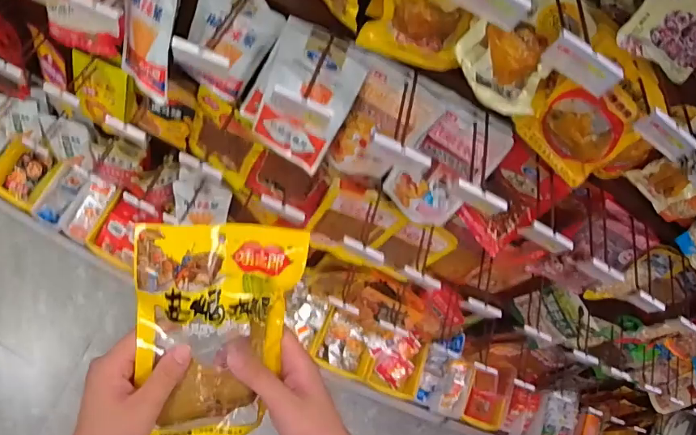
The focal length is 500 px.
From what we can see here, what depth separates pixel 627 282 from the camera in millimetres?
1035

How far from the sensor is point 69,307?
1.414m

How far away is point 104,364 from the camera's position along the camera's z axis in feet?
1.213

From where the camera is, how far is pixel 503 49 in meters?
0.615

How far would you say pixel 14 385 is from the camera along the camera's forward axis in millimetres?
1261

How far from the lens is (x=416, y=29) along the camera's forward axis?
63.9cm

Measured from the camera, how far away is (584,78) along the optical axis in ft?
1.502

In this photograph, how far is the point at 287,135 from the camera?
890mm

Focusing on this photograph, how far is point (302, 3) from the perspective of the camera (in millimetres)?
696

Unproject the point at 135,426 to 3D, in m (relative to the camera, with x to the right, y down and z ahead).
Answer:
(-0.161, 0.177, 0.357)
